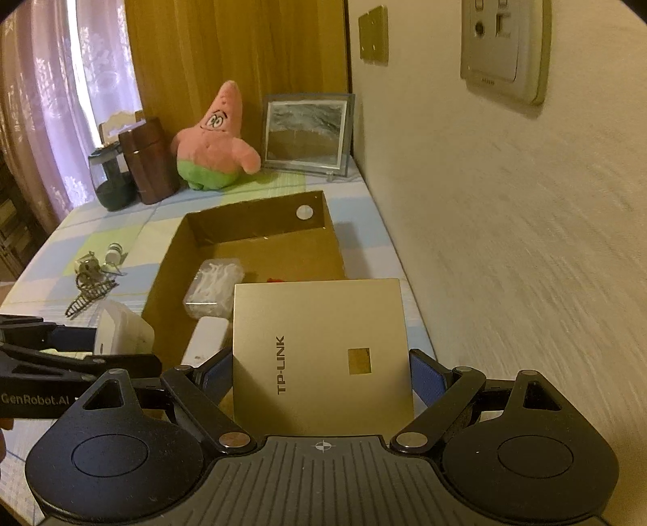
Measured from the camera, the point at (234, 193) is 596 mm away.
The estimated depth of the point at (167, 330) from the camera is 307 mm.
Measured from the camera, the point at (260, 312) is 134 mm away.
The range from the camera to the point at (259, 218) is 444 mm.
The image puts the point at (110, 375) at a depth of 72 mm.
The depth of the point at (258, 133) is 641 mm.
